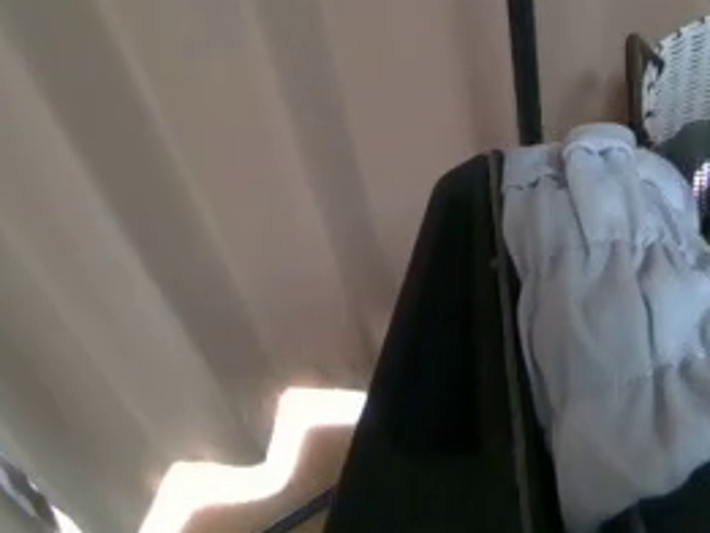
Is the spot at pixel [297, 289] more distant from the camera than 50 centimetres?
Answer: Yes.
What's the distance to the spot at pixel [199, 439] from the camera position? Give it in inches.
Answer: About 44.2 inches.
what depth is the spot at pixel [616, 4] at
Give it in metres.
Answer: The camera is 1.017 metres from the spot at pixel [616, 4].
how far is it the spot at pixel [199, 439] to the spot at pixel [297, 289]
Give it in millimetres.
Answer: ~226 millimetres
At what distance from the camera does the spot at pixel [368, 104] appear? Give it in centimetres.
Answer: The spot at pixel [368, 104] sits about 96.9 centimetres away.
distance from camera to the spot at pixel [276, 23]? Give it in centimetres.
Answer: I'd estimate 82.7 centimetres.
